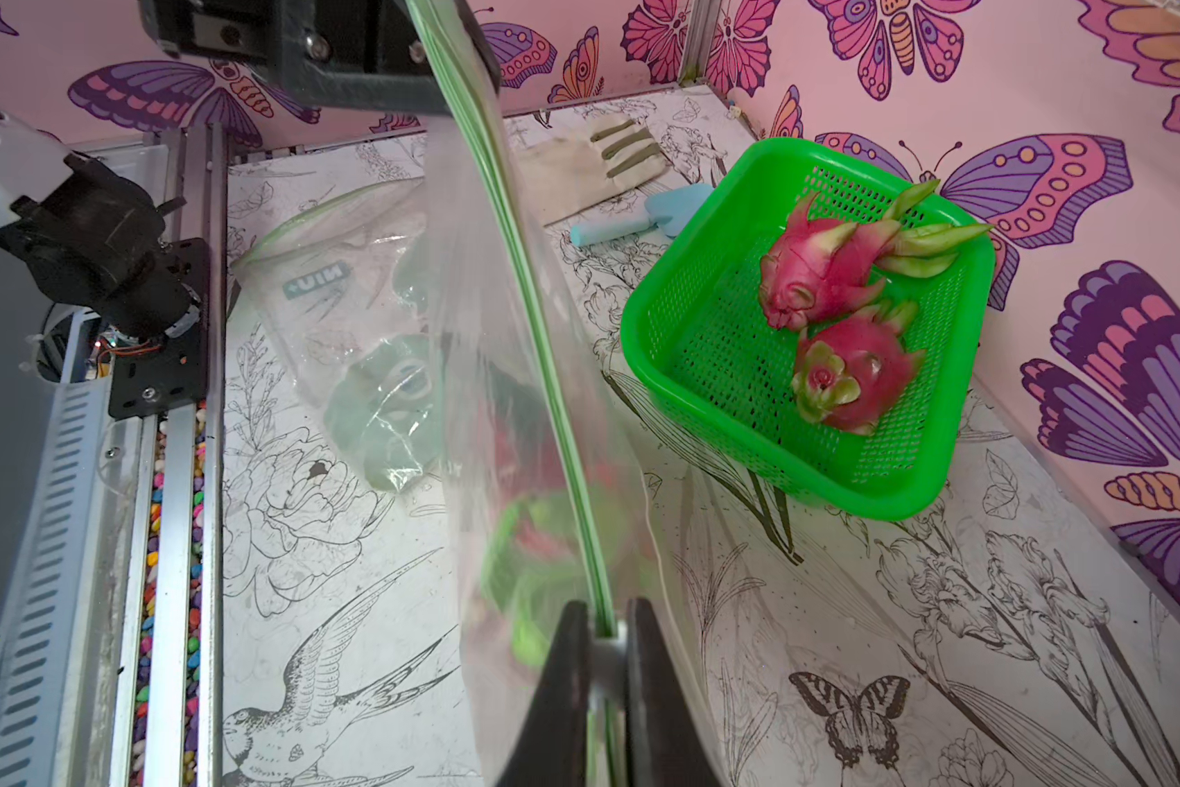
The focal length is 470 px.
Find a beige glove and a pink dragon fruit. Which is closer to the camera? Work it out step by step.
Beige glove: at (577, 170), depth ≈ 62.3 cm
Pink dragon fruit: at (855, 369), depth ≈ 38.3 cm
Depths: 38.3 < 62.3
Closer: pink dragon fruit
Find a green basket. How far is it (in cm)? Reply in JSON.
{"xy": [702, 349], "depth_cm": 49.4}
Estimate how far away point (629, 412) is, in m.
0.45
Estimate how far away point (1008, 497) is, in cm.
43.5
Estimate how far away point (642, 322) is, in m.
0.40
